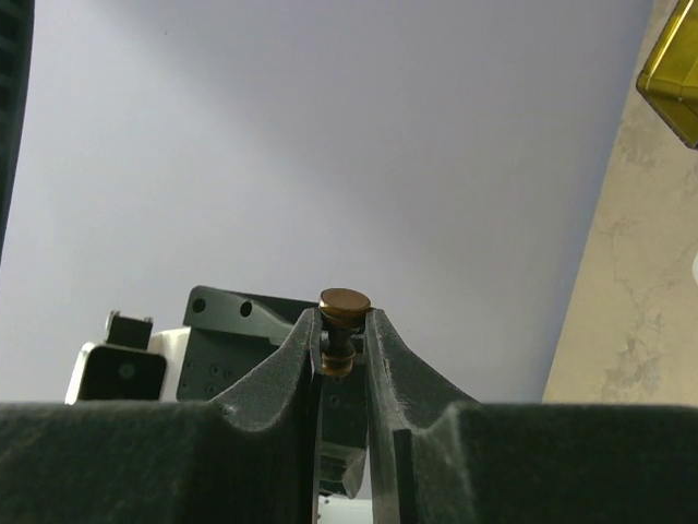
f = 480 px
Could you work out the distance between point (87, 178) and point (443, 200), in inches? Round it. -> 22 inches
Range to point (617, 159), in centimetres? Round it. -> 64 centimetres
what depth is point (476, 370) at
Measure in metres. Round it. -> 0.75 metres
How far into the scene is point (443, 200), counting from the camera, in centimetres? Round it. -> 72 centimetres
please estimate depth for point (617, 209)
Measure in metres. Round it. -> 0.61 metres
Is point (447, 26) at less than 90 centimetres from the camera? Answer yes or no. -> yes
